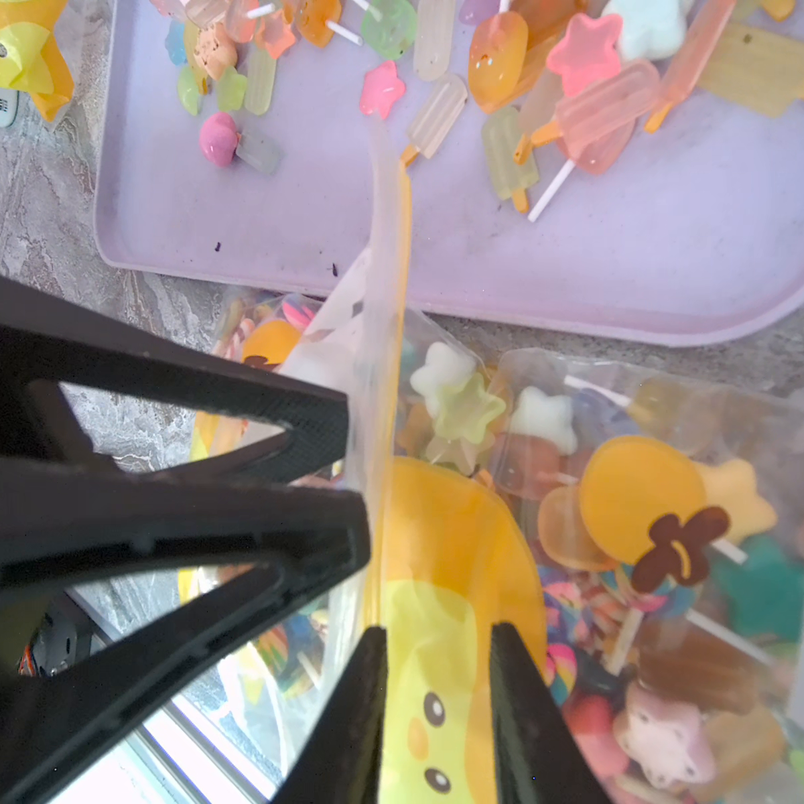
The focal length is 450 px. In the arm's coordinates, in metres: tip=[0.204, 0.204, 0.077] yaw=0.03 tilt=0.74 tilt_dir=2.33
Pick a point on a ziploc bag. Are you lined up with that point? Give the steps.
Ziploc bag: at (436, 543)
Where the gripper would land, going straight down: (479, 615)
Offset right in the picture: about -0.013 m
Offset up in the picture: about 0.015 m
Picture right, in the arm's axes = (cos(yaw), sin(yaw)) = (cos(0.03), sin(0.03)) = (1.000, 0.030)
Picture up, in the arm's axes = (-sin(yaw), cos(yaw)) = (-0.030, 1.000)
Move = offset right * picture right + offset up * picture up = -0.013 * (1.000, 0.030) + 0.015 * (-0.030, 1.000) = (-0.013, 0.015) m
Target = tip + move = (0.204, 0.204) + (-0.013, 0.015) = (0.191, 0.219) m
Length of the move = sqrt((-0.013)^2 + 0.015^2) = 0.01985 m
Lined up (within 0.02 m)? 0.01985 < 0.02, so yes
